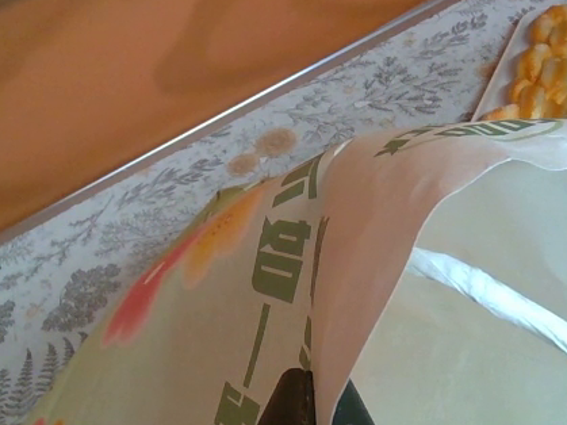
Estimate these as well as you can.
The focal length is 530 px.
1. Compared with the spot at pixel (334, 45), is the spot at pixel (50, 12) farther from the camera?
nope
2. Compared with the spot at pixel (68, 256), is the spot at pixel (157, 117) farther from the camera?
yep
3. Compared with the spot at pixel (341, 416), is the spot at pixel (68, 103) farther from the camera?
yep
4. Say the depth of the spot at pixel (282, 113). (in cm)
54.0
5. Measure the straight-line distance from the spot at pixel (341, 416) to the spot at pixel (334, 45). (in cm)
58.5
